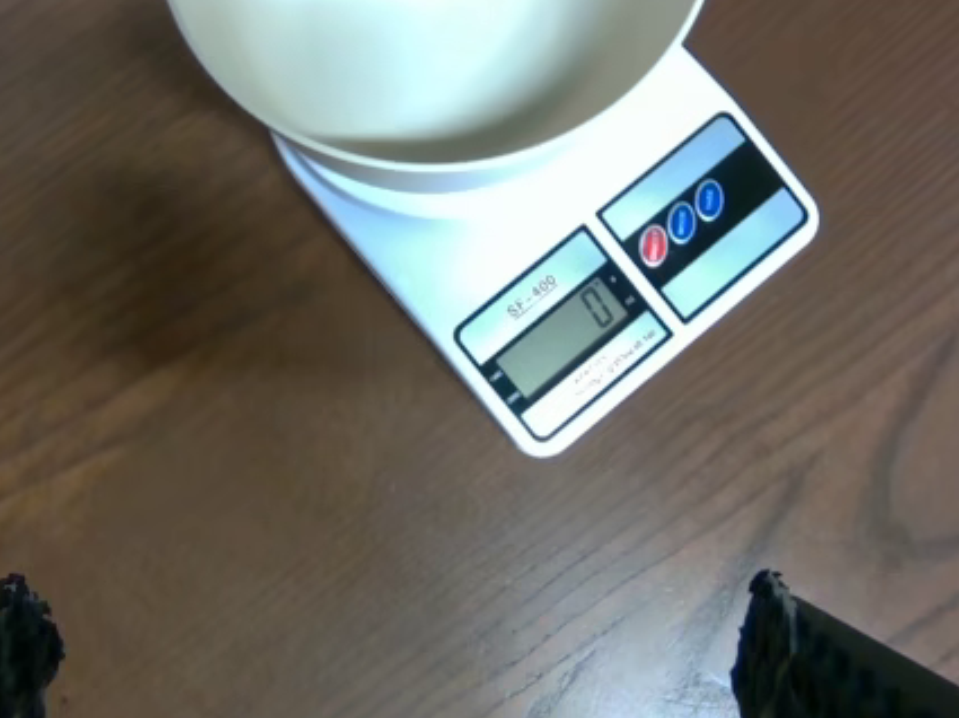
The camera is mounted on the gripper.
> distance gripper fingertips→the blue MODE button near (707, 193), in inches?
Approximately 9.9 in
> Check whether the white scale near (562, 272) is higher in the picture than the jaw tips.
Yes
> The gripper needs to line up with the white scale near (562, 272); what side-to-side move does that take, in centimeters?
Right 6.3 cm
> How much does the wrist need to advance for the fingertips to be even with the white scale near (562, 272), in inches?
Approximately 8.0 in
